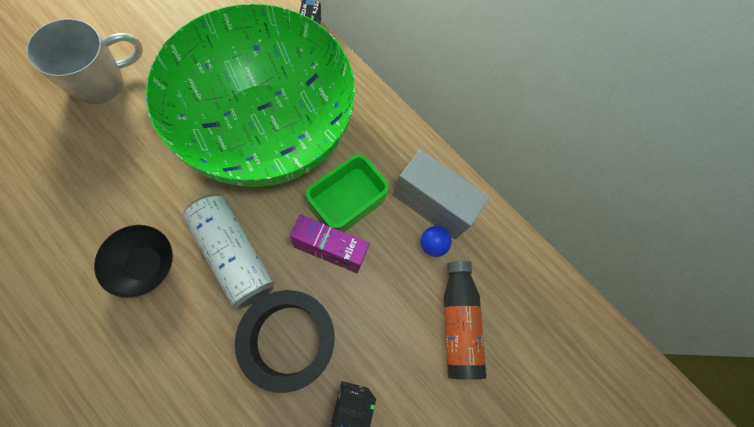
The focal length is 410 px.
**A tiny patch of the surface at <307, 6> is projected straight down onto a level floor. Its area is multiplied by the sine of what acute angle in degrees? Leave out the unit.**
90

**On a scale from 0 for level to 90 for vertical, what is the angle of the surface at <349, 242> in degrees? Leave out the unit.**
0

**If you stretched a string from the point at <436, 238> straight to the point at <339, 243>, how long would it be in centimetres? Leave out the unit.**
12

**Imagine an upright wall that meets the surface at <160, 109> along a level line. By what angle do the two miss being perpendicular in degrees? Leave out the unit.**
75

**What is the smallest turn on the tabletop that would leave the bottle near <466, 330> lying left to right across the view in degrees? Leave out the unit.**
90

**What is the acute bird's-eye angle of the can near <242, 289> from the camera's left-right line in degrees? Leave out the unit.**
57

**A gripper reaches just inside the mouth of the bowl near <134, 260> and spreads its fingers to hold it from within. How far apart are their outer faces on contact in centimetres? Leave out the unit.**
8

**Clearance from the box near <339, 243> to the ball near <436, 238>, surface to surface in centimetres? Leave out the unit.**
7

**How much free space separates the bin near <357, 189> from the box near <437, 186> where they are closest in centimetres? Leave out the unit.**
1

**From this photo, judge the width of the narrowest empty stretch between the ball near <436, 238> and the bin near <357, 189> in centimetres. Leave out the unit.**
7

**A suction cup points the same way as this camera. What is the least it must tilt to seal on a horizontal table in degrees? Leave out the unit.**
18

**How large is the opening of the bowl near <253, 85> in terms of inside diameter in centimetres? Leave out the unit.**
24

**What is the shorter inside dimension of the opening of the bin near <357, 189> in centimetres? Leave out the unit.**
6

